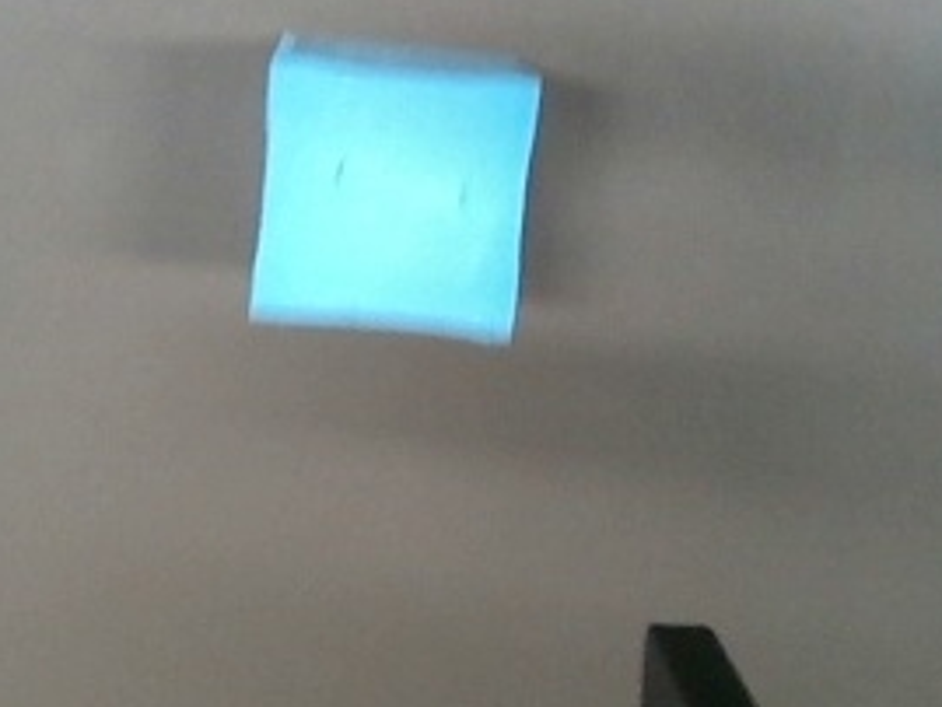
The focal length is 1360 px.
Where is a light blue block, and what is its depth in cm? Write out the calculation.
Pixel: (393, 194)
Edge pixels: (383, 329), (407, 58)
Size in pixels = sqrt((407 - 383)^2 + (329 - 58)^2) = 272 px
Actual size ≈ 6.2 cm
Depth = focal length * actual size / size in pixels = 1360 * 6.2 / 272 = 31.0 cm
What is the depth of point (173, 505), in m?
0.38
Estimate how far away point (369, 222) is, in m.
0.31
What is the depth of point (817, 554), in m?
0.38
